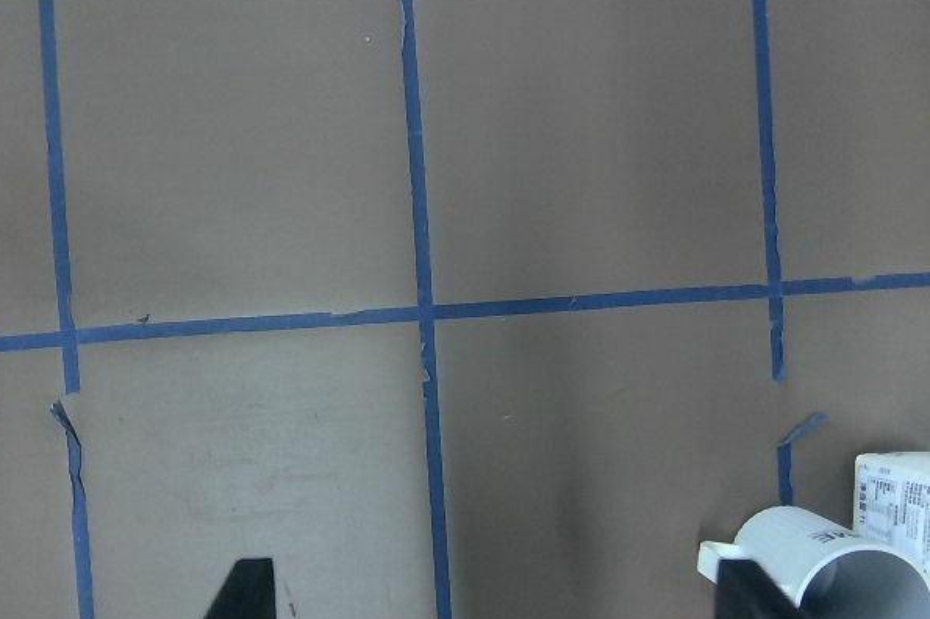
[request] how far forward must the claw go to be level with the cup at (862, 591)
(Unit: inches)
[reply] Roughly 11.3 in ahead of the tips.
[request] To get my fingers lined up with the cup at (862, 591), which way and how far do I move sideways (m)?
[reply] I'd say 0.258 m right.
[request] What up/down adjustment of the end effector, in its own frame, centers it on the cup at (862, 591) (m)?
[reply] Go 0.151 m down.
